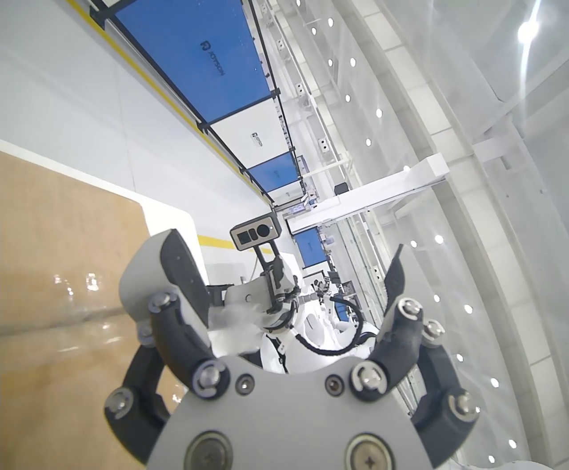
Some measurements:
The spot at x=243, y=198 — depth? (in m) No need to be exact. Approx. 3.84 m
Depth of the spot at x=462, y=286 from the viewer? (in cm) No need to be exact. Approx. 815 cm
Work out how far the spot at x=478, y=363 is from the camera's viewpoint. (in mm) Approx. 7648 mm
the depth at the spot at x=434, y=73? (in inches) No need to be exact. Approx. 286 in
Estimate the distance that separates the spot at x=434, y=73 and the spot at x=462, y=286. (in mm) Approx. 8139 mm
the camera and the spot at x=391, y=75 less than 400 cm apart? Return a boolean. False
